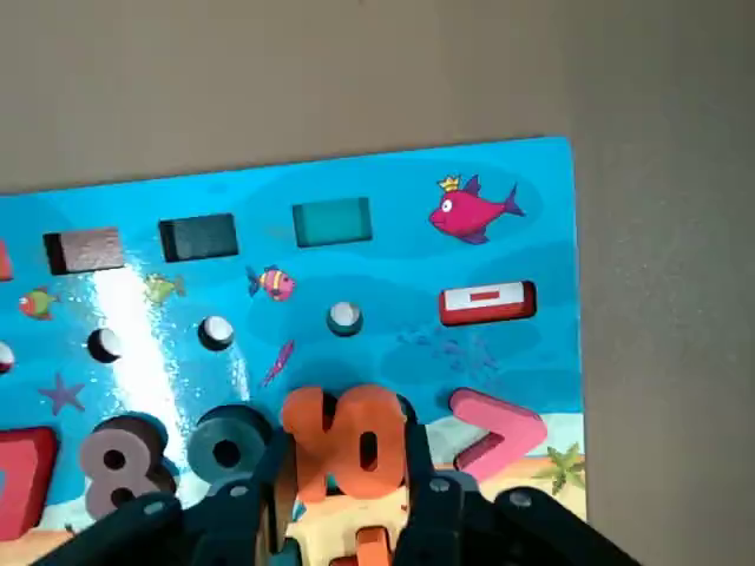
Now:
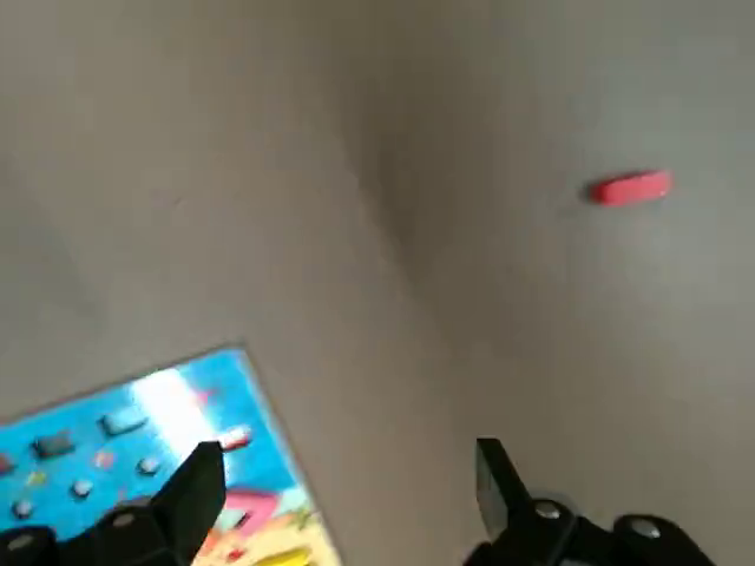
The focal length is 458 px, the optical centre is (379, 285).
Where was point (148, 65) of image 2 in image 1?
out of view
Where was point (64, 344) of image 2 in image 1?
[285, 64]
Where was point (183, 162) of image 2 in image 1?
out of view
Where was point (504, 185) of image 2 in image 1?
out of view
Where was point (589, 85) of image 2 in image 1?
out of view
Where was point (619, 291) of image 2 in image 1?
out of view
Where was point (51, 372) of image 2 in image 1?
[245, 107]
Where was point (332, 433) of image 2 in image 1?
[654, 333]
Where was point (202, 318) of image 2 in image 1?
[528, 80]
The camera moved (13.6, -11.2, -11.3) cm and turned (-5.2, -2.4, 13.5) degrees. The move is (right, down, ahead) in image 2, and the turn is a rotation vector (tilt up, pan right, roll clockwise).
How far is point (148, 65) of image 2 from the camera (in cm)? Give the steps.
Same point in image 1: out of view, so can't triangulate
Estimated depth ≈ 22.4 cm
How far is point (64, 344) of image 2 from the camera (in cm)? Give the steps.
Same point in image 1: (285, 64)
Lens distortion: small
With the camera's turn undone = (285, 64) rotated by (5.2, 2.4, -13.5) degrees = (245, 41)
Shift in y = 41 - 344 = -303 px
Pixels from centre = 41 - 285 = -244 px
Depth = (focal length · move down - pixels from centre · move ahead) / shift = (458 · (-11.2) - (-244) · (-11.3)) / (-303) = (-5129.6 - 2757.2) / (-303) = -7886.8 / (-303) = 26.0 cm
